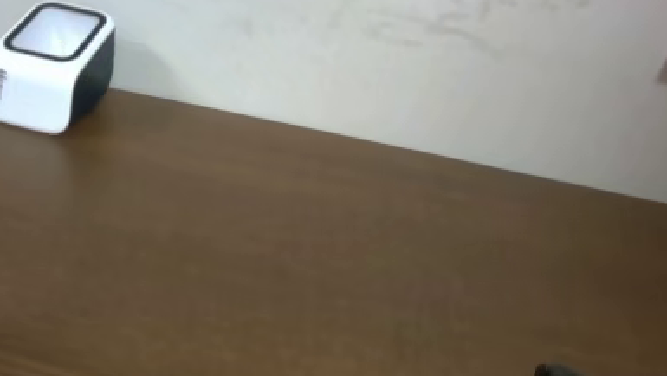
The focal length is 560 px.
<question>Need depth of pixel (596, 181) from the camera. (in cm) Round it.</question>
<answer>About 65cm.</answer>
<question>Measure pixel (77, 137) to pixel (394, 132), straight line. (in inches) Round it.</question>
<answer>It's about 13in.</answer>
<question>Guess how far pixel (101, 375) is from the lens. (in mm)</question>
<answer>Looks like 282mm.</answer>
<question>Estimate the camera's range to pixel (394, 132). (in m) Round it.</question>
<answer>0.63m or so.</answer>
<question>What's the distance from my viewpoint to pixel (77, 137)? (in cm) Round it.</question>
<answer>Close to 49cm.</answer>
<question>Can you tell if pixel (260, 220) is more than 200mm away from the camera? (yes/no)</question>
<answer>yes</answer>
